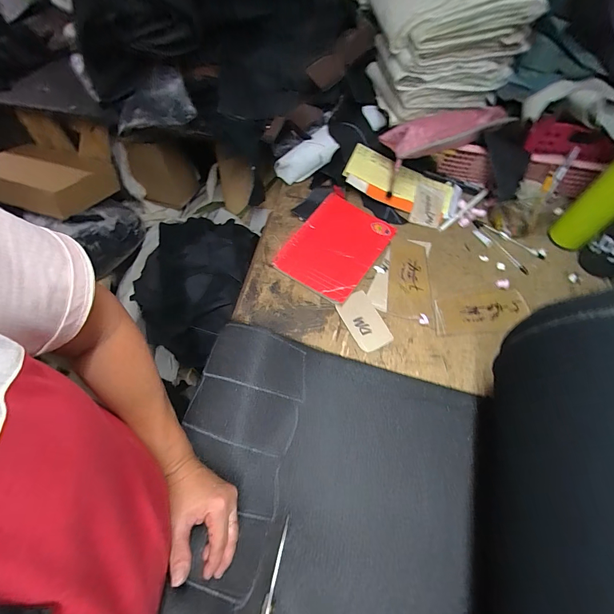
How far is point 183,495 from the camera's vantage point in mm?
351

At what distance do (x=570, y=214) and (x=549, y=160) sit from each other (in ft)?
0.330

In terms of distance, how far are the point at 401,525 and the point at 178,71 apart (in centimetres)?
93.6

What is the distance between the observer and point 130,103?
0.752 m

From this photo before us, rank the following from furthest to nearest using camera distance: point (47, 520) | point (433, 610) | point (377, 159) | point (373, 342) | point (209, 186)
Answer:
point (209, 186)
point (377, 159)
point (373, 342)
point (433, 610)
point (47, 520)

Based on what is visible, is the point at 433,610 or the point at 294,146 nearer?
the point at 433,610

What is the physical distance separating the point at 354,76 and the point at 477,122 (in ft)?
0.857

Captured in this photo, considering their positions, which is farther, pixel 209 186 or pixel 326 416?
pixel 209 186

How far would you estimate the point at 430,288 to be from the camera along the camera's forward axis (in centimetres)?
55.4

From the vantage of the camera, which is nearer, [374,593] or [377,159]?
[374,593]

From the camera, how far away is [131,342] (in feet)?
1.148

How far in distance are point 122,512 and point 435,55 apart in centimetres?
71.3

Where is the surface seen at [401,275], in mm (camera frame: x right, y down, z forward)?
(162, -55, 564)

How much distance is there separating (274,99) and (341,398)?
667 mm

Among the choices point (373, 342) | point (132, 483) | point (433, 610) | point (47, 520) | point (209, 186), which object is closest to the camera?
point (47, 520)

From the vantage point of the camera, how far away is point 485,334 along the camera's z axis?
0.516 metres

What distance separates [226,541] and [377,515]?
0.177 m

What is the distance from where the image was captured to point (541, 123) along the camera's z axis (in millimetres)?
544

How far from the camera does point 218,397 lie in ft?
1.462

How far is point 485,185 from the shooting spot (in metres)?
0.644

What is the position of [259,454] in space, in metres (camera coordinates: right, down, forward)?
(-0.061, 0.191, 0.424)

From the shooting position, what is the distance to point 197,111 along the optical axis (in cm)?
80.2

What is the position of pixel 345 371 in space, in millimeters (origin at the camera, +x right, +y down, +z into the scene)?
(56, 94, 480)
